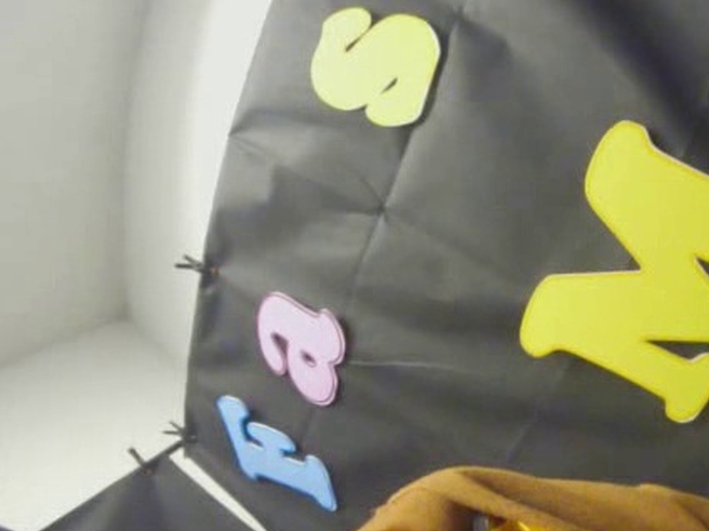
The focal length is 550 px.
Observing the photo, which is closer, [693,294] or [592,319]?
[693,294]

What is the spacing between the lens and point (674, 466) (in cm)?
57.1

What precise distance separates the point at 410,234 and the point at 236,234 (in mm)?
398

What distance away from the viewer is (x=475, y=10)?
26.32 inches

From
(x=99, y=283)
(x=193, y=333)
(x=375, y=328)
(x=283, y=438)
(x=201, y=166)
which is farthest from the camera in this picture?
(x=99, y=283)

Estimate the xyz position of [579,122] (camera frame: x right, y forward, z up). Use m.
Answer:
(0.270, 0.602, 0.205)

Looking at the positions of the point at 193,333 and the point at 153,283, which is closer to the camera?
the point at 193,333

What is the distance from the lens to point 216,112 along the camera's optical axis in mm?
1564

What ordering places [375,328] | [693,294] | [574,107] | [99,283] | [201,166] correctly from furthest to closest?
[99,283] → [201,166] → [375,328] → [574,107] → [693,294]

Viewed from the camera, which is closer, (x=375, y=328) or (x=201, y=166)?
(x=375, y=328)

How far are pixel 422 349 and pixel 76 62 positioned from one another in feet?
5.626

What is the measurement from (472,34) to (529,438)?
25.91 inches

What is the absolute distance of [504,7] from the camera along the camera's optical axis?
64.1 cm

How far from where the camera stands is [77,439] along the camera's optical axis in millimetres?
1719

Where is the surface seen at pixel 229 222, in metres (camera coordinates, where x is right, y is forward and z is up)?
(-0.246, 1.037, 0.095)

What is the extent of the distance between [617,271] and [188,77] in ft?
5.037

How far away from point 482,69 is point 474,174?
0.553 ft

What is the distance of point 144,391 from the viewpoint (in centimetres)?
197.9

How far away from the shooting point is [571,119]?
0.609 meters

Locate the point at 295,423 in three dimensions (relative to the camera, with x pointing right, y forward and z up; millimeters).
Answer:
(-123, 999, -342)

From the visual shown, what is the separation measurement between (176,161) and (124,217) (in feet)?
1.683

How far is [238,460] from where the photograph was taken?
1.140 metres

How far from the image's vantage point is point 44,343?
83.88 inches
